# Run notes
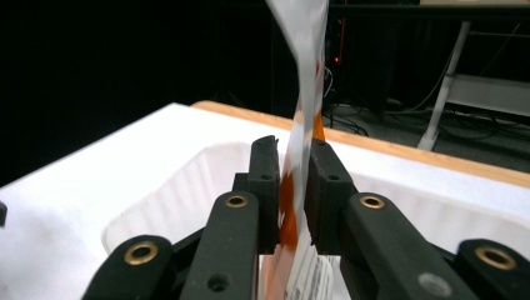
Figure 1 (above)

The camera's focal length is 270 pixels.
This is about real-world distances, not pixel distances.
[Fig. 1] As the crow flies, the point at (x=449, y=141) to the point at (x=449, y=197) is 1.48 m.
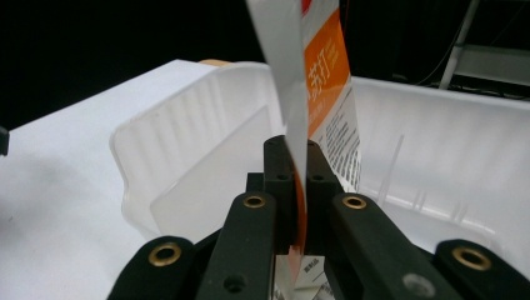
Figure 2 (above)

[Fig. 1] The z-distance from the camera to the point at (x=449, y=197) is 0.28 m.
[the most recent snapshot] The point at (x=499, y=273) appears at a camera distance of 0.05 m.
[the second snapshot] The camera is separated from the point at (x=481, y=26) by 1.34 m.
